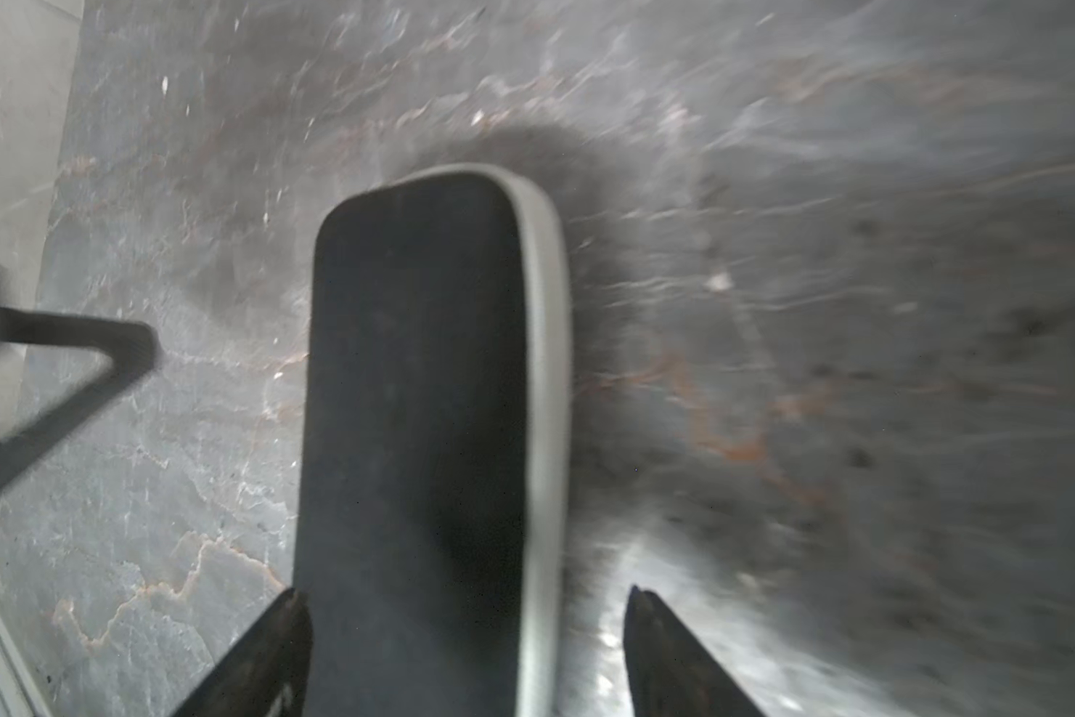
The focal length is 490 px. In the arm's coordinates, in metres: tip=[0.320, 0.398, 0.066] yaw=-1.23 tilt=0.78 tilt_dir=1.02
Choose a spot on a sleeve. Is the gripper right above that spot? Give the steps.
Sleeve: pixel (416, 425)
Spot straight below the gripper: (521, 580)
Offset right in the picture ≈ -0.030 m
Offset up in the picture ≈ 0.032 m
Picture right, in the arm's axes = (cos(yaw), sin(yaw)) = (cos(-1.23), sin(-1.23)) = (0.334, -0.942)
Picture up, in the arm's axes = (-sin(yaw), cos(yaw)) = (0.942, 0.334)
Move = offset right · picture right + offset up · picture up = -0.030 · (0.334, -0.942) + 0.032 · (0.942, 0.334) = (0.020, 0.039) m
New position = tip + move = (0.320, 0.398) + (0.020, 0.039) = (0.340, 0.437) m
Distance to move = √(0.020² + 0.039²) = 0.044 m
Lined up (within 0.02 m)? 0.044 ≥ 0.02, so no
